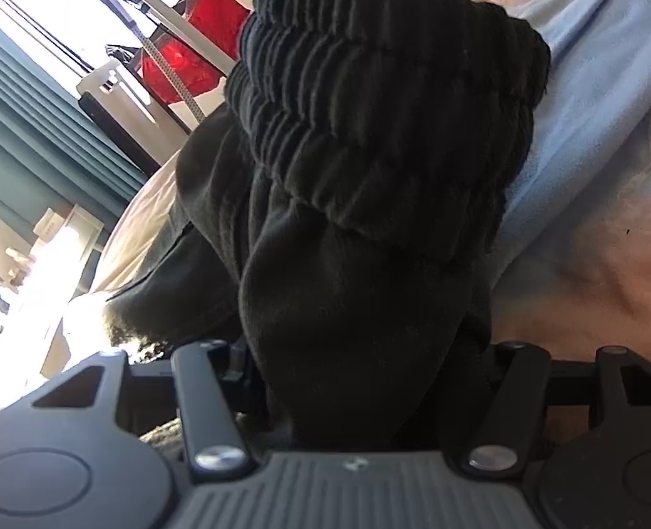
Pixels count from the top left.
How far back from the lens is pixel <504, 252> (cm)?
17.3

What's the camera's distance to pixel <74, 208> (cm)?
175.0

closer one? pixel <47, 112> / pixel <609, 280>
pixel <609, 280>

